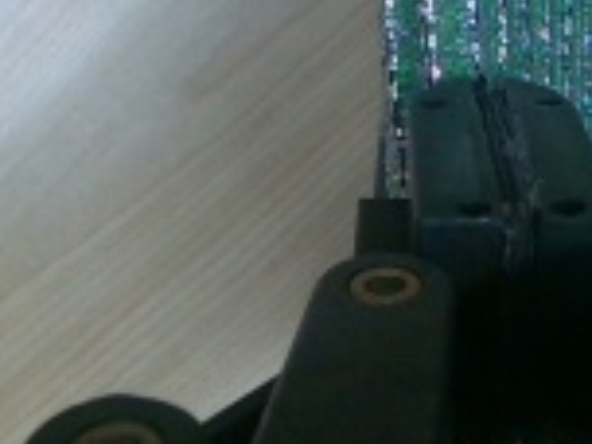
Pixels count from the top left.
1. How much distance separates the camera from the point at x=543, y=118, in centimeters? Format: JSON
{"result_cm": 10.1}
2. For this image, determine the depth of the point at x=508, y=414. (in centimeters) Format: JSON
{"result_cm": 8.6}
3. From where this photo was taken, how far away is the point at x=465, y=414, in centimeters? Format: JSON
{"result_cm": 8.7}
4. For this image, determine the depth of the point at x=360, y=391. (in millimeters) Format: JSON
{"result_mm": 63}
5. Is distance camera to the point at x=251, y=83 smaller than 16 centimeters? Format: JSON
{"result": false}
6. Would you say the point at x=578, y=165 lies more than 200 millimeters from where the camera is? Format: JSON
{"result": false}
